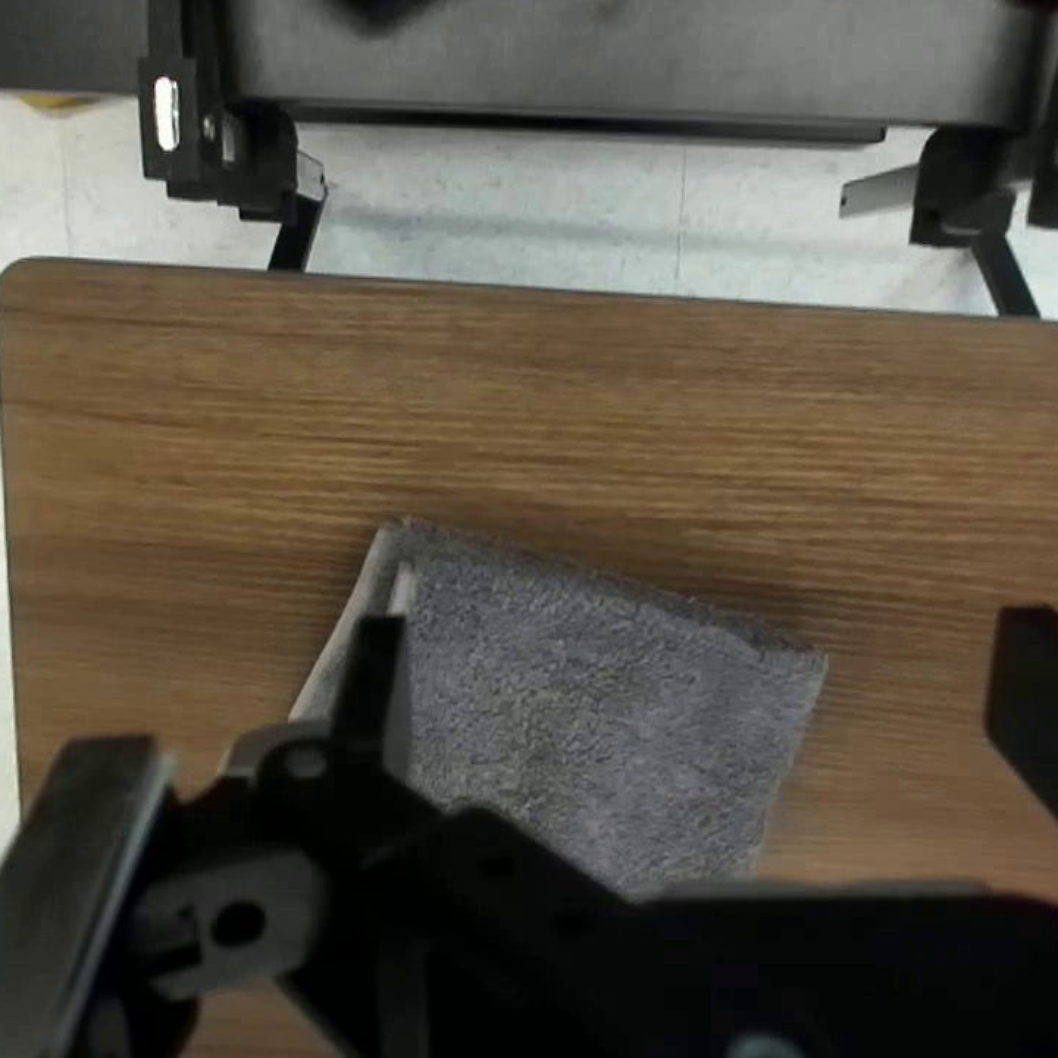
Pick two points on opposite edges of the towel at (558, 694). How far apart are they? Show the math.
Actual size ≈ 17.6 cm
Edges: (349, 596), (777, 798)
Apparent size = √((777 - 349)² + (798 - 596)²) = 473 px
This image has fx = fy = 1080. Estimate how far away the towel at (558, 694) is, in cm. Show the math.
Depth = focal length · actual size / apparent size = 1080 · 17.6 / 473 = 40.2 cm
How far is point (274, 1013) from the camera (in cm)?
47.8
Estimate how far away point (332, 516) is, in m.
0.409
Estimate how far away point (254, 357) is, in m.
0.395
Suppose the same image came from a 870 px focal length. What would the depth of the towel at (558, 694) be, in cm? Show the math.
Depth = focal length · actual size / apparent size = 870 · 17.6 / 473 = 32.4 cm
